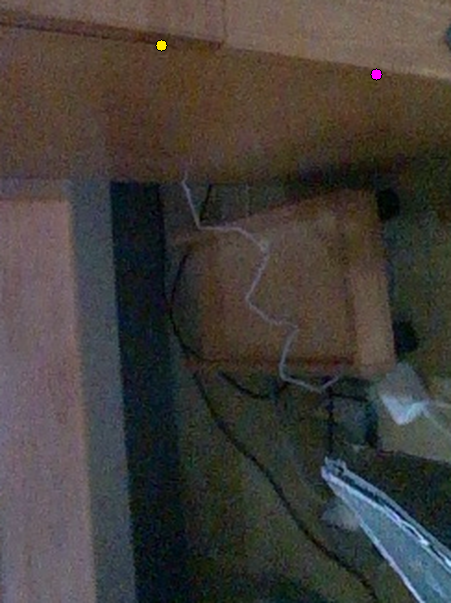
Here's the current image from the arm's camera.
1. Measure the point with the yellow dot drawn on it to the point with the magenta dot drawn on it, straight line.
18.8 cm
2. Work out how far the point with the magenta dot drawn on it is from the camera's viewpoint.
55.0 cm
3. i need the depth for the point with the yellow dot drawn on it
44.4 cm
